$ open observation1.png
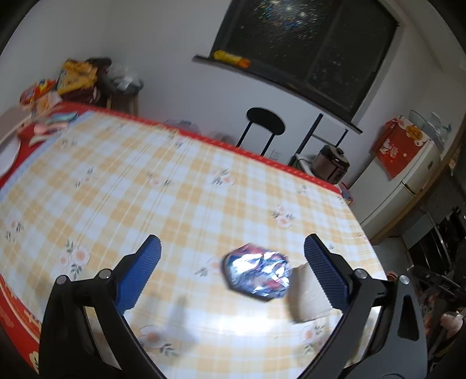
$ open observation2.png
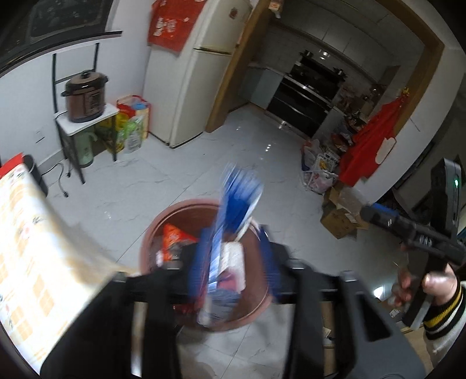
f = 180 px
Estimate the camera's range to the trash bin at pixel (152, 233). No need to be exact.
I'd say 28 cm.
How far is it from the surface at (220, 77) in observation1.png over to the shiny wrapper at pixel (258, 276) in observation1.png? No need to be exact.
About 120 cm apart.
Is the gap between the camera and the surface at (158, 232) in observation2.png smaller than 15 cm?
nope
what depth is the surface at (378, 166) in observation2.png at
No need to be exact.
It's 123 cm away.
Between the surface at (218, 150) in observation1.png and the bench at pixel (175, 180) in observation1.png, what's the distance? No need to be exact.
The distance is about 20 cm.
